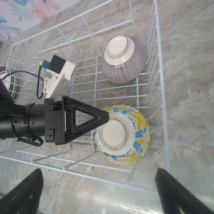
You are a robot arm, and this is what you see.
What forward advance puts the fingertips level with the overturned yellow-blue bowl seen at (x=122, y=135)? 4 in ahead.
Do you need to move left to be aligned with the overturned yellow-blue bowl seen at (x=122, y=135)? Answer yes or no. No.
